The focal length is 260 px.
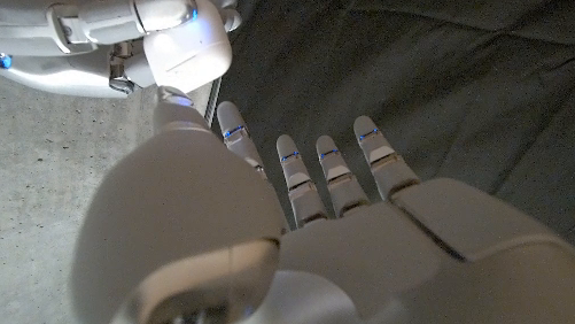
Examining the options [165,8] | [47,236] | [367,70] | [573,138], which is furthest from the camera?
[47,236]

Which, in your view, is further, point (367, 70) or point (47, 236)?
point (47, 236)

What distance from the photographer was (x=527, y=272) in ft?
0.162

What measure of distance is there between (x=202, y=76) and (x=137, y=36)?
41 mm

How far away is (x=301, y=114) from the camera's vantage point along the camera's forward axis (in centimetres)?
64.9

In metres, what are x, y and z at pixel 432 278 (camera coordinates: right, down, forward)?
(0.030, 0.022, 0.054)

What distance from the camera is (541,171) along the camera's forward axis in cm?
40.1

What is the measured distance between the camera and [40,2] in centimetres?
13.5

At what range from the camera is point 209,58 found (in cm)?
16.3

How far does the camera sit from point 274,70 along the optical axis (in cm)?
68.4

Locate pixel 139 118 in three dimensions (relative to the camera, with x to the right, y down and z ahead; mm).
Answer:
(-466, -125, 800)

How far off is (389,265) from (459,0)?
526 mm

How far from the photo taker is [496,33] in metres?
0.406

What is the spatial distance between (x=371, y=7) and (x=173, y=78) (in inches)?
18.92

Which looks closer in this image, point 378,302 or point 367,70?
point 378,302

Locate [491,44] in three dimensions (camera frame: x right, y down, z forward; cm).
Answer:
(32.7, -17.3, 41.1)

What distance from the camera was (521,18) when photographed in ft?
1.268

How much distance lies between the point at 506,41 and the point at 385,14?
0.204m

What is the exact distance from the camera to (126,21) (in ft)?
0.465

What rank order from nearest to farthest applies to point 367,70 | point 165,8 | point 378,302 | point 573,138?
point 378,302 < point 165,8 < point 573,138 < point 367,70

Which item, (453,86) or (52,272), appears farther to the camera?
(52,272)

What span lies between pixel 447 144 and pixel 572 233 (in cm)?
20.8

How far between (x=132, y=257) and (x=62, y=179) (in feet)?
2.929
